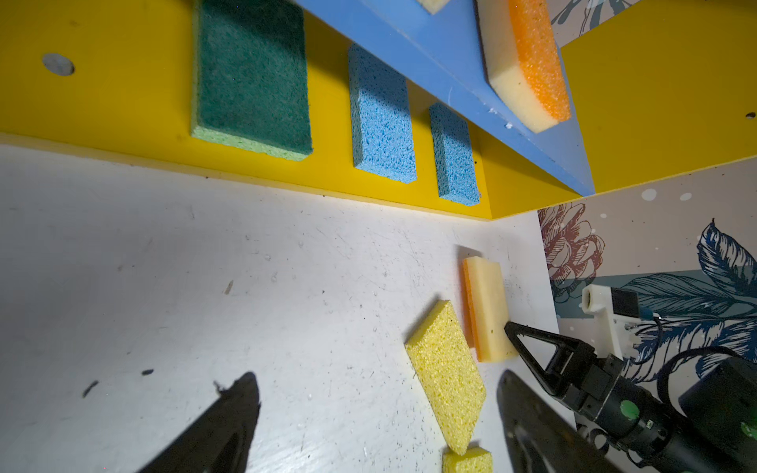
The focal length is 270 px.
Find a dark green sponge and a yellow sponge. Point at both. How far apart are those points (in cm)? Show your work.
Dark green sponge: at (250, 112), depth ~ 16.5 cm
Yellow sponge: at (442, 362), depth ~ 27.3 cm
Difference in the image plane ~ 24.3 cm
Depth difference = 27.3 - 16.5 = 10.8 cm
Straight-line distance = sqrt(difference in the image plane**2 + depth difference**2) = sqrt(24.3**2 + 10.8**2) = 26.6 cm
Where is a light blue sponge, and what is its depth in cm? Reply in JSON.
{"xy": [379, 104], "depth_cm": 26.3}
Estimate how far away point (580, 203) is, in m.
0.65
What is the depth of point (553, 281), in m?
0.67
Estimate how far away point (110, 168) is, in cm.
13.9
